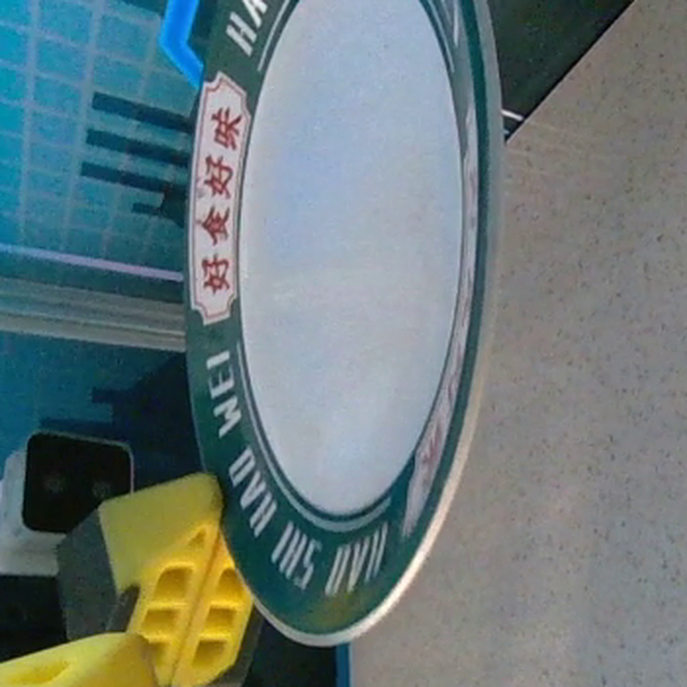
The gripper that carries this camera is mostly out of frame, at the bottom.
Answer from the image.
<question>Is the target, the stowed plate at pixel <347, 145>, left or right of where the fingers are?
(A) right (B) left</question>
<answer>B</answer>
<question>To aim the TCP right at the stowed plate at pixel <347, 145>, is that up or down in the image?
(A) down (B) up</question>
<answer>B</answer>
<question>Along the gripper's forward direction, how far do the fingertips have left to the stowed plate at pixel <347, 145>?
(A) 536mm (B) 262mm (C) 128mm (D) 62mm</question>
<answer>C</answer>
